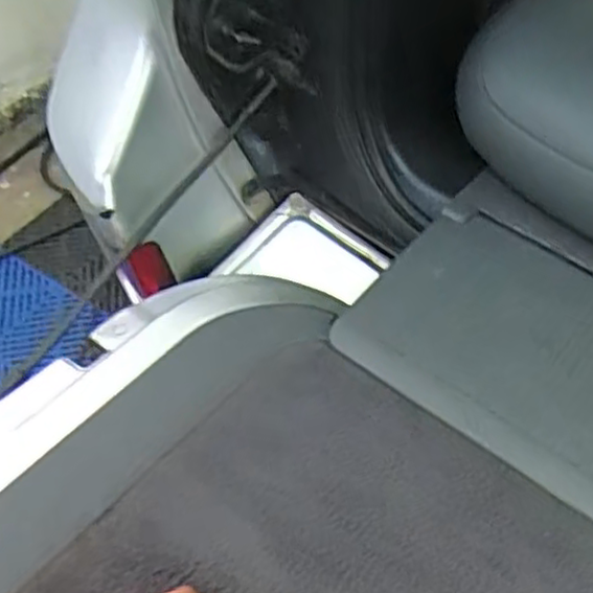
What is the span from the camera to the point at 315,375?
515mm

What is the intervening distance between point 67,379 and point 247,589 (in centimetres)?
20.6

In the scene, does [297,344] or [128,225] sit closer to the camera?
[297,344]

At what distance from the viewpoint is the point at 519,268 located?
0.542 meters

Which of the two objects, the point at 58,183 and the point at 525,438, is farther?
the point at 58,183

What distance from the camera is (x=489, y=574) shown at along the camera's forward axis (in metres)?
0.427

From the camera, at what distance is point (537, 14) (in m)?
0.578

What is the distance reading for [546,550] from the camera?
0.433 meters

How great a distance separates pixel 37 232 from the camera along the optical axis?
1679 mm

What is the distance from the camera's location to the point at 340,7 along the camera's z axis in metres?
0.563

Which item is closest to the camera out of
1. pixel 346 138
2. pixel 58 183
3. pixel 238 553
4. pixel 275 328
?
pixel 238 553

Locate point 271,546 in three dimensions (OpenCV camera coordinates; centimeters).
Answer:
(-1.4, 14.5, 44.1)

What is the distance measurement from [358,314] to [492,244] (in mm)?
117

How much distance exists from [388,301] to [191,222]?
0.191 m

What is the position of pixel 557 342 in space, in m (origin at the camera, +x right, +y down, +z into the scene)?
(0.176, 0.031, 0.499)

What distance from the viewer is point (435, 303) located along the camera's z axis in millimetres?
522

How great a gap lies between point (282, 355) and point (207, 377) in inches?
2.08

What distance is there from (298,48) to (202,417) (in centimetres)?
27.5

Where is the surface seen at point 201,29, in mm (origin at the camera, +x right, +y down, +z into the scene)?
(-61, -175, 522)

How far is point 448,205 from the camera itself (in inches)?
23.81

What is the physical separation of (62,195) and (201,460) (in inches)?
53.95

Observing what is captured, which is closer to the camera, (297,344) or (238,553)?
(238,553)

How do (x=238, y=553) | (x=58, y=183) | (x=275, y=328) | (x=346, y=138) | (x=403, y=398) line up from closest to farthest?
(x=238, y=553)
(x=403, y=398)
(x=275, y=328)
(x=346, y=138)
(x=58, y=183)
